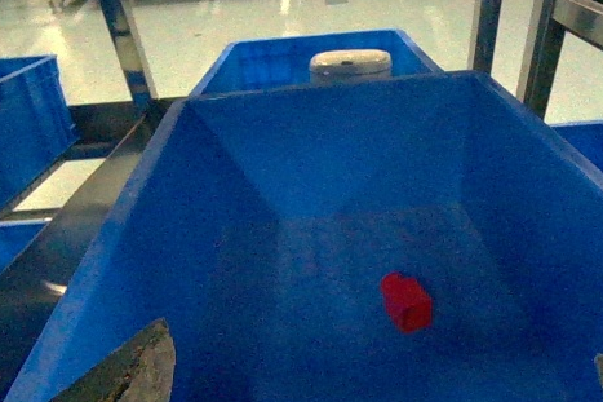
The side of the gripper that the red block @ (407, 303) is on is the right.
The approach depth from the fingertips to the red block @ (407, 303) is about 30.0 cm.
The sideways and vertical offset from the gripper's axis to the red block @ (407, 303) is 4.6 cm right and 23.3 cm down.
